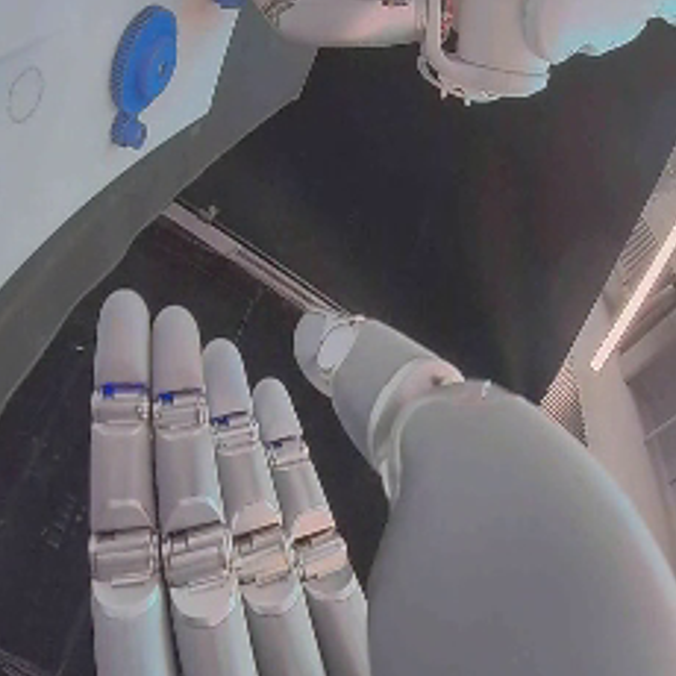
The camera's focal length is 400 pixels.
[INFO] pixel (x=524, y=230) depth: 118.8 cm
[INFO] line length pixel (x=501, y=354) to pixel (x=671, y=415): 194.1 cm
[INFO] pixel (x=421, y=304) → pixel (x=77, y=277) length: 107.9 cm
